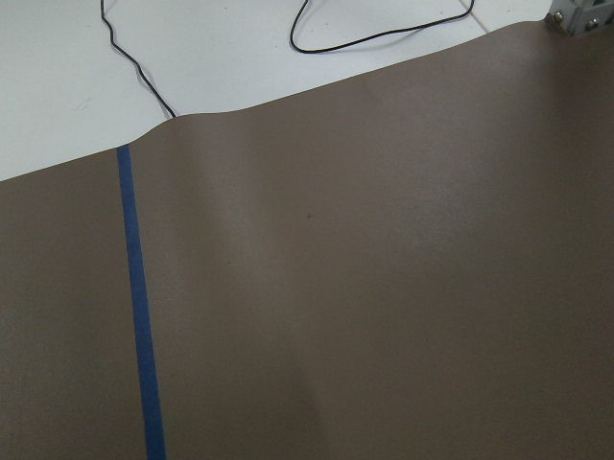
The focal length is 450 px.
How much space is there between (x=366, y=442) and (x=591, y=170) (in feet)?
0.750

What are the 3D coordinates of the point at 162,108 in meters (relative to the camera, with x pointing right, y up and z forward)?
(-0.169, 0.145, 0.521)

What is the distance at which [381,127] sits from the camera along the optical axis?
0.334 meters

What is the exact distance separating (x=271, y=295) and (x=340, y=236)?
59 mm

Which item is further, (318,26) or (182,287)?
(318,26)

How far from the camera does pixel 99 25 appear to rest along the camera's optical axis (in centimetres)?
61.8

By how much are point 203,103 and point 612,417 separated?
47.2 centimetres

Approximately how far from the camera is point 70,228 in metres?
0.317

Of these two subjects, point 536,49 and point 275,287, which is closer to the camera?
point 275,287

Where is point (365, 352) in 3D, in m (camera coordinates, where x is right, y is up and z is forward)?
(0.032, -0.068, 0.252)

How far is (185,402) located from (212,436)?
2.4 cm

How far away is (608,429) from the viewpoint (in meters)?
0.220

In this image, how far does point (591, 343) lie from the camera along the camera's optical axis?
0.791 ft

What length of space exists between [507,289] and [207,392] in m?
0.182

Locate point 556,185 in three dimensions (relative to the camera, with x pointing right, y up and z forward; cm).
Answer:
(16.4, 3.1, 29.4)

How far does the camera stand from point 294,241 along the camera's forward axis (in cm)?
29.3

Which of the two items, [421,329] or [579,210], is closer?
[421,329]

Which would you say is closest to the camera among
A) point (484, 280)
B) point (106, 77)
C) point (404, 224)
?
point (484, 280)

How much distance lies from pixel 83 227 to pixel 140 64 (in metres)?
0.331

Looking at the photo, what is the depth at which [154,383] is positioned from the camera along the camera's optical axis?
25.5 centimetres

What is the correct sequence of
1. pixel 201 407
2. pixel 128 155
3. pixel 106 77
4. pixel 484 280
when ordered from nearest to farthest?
pixel 201 407 → pixel 484 280 → pixel 128 155 → pixel 106 77

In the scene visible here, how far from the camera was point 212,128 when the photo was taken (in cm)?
35.0

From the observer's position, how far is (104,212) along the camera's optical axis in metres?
0.321
